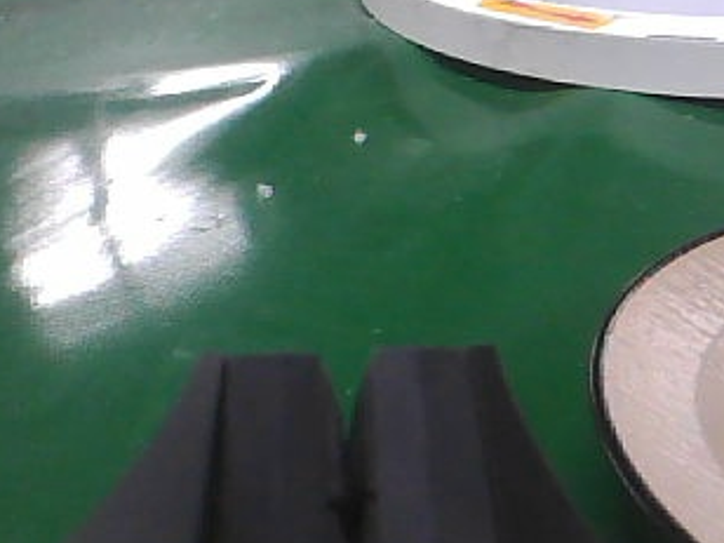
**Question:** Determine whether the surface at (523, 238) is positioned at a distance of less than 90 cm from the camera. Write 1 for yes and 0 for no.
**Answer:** 1

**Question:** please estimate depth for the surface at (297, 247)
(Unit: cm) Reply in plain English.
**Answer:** Looking through the camera, the surface at (297, 247) is about 49.9 cm away.

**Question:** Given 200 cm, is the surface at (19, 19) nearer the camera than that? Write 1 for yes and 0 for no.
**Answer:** 1

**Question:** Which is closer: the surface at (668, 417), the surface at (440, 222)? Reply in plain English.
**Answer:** Checking the surface at (668, 417) against the surface at (440, 222), the one with less depth is the surface at (668, 417).

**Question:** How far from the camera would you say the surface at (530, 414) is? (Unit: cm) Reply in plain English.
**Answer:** The picture puts the surface at (530, 414) at a depth of 38.9 cm.

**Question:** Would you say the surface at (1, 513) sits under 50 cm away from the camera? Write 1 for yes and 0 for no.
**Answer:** 1

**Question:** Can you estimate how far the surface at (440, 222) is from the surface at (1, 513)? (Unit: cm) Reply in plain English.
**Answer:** The distance of the surface at (1, 513) from the surface at (440, 222) is about 22.5 cm.

